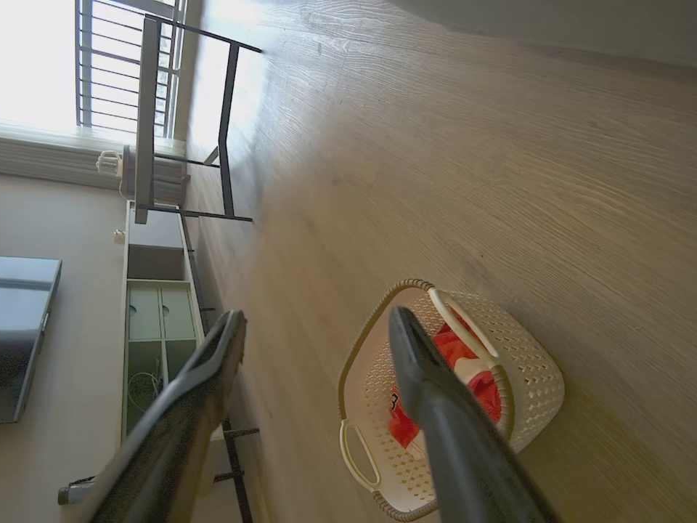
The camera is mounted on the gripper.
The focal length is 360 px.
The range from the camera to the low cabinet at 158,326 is 1.59 m.
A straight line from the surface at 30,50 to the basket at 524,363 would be 4.23 m long.
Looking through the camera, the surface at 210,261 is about 2.25 m away.
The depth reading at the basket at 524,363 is 0.41 m.
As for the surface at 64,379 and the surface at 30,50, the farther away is the surface at 30,50.
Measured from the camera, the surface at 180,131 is 3.44 m away.
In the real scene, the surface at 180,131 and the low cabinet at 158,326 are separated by 2.56 m, point to point.
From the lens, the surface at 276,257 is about 1.29 m away.
